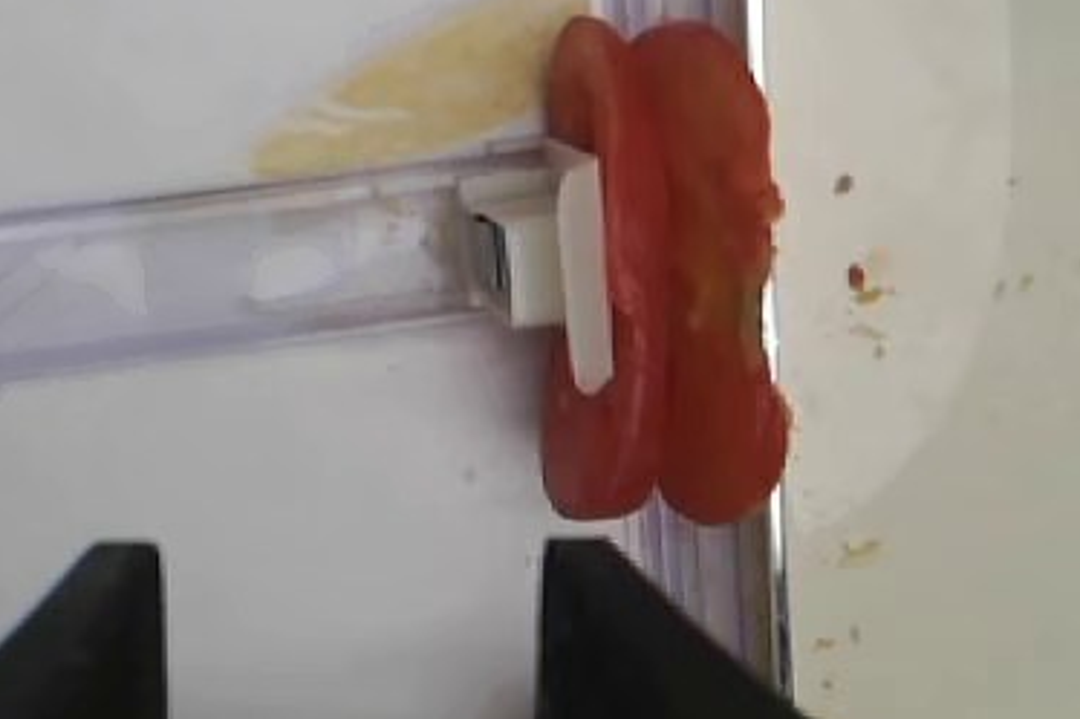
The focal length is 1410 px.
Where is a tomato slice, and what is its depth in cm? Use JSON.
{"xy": [708, 116], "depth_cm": 24.1}
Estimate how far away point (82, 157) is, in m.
0.28
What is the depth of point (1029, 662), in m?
0.32
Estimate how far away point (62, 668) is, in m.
0.09
